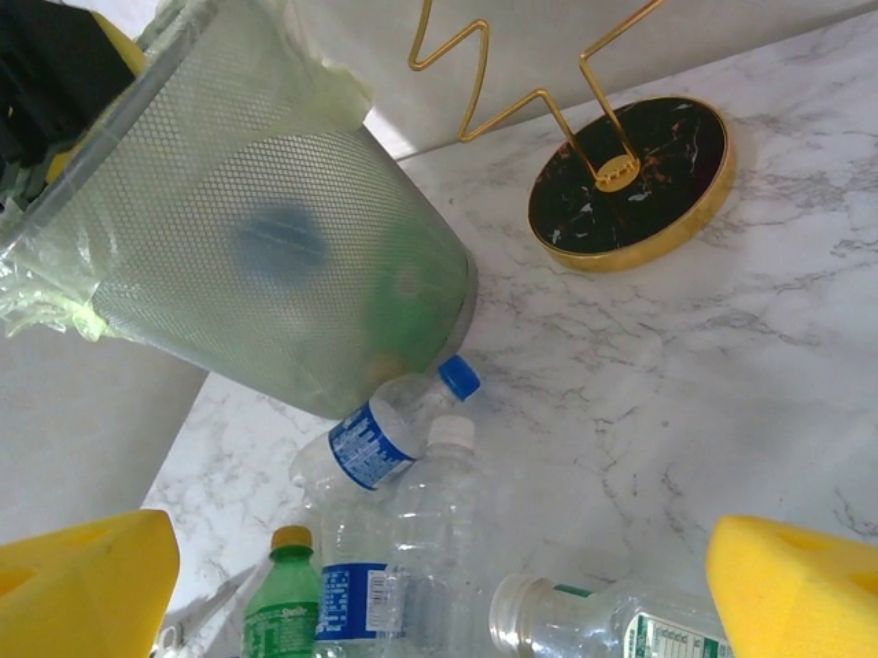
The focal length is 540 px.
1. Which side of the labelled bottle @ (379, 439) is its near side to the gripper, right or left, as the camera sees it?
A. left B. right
B
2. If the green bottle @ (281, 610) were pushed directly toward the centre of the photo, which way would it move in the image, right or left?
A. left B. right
B
